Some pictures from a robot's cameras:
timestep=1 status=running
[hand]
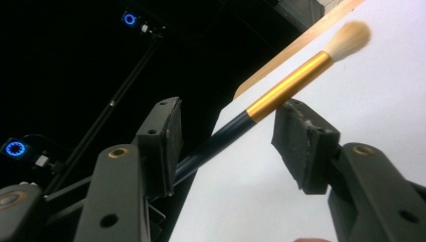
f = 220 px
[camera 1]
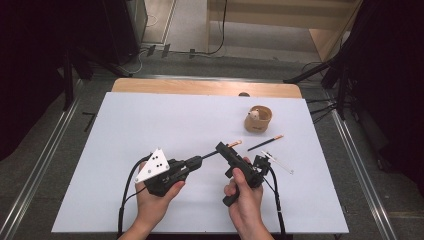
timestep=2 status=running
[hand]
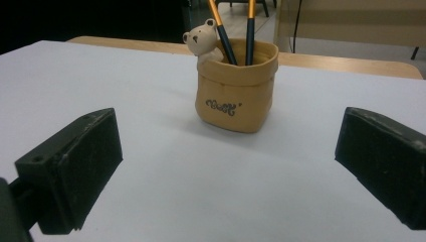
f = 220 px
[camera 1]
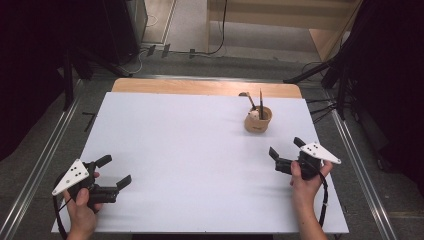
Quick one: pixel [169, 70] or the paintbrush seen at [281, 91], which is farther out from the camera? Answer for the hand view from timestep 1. Pixel [169, 70]
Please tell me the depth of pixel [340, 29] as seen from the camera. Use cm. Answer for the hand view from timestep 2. 126.2 cm
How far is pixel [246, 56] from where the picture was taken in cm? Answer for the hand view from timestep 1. 145.8 cm
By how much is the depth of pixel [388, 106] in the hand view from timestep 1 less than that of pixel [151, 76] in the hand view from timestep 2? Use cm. 15.7 cm
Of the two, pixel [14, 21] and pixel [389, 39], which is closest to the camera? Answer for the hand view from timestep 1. Pixel [389, 39]
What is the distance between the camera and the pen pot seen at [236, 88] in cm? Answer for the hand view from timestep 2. 19.7 cm
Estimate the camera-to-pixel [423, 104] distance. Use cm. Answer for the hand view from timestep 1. 17.2 cm
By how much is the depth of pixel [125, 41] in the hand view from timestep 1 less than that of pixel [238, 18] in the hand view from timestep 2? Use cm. 178.6 cm
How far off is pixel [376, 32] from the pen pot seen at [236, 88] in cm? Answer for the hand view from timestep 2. 141.9 cm
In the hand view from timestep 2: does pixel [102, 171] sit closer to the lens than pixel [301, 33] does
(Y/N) Y
